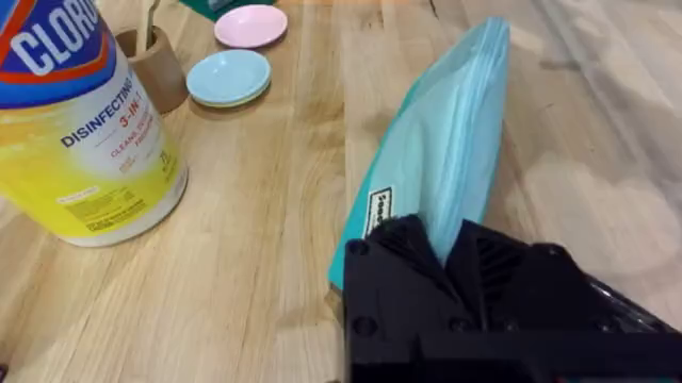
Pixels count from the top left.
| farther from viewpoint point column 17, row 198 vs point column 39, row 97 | Point column 17, row 198. |
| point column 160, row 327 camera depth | 24.6 centimetres. |
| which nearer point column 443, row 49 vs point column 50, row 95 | Point column 50, row 95. |
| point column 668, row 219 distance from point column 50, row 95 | 38.5 centimetres. |
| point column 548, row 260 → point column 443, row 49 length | 31.8 centimetres. |
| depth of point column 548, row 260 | 13.0 centimetres. |
